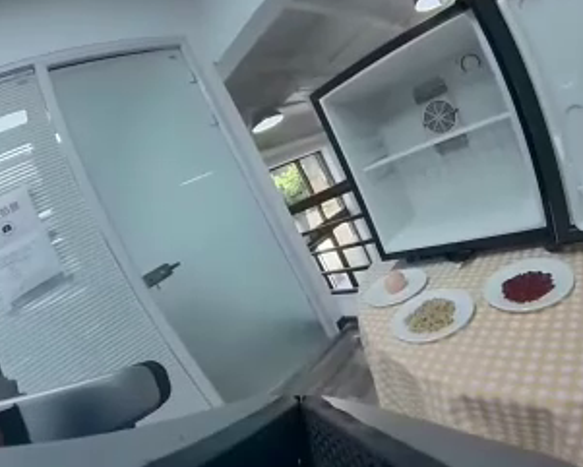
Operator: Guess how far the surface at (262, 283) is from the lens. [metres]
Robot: 1.91
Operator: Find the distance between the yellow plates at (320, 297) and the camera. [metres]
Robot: no yellow plates in this image
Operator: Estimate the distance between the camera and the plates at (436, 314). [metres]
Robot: 0.48
